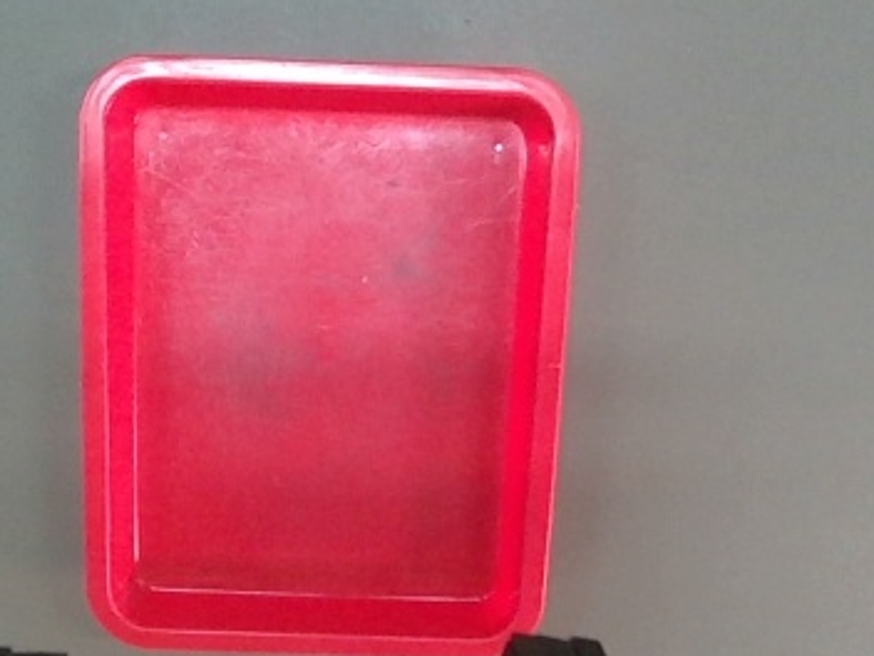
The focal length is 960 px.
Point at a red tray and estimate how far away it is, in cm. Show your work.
Position in the image: (326, 247)
Opposite edges: (312, 652), (331, 66)
Span in the image = sqrt((331 - 312)^2 + (652 - 66)^2) = 586 px
Actual span ≈ 33.1 cm
Distance = focal length * actual span / span in the image = 960 * 33.1 / 586 = 54.2 cm
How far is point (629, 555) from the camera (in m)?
0.58
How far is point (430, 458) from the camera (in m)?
0.57
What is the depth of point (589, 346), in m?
0.56
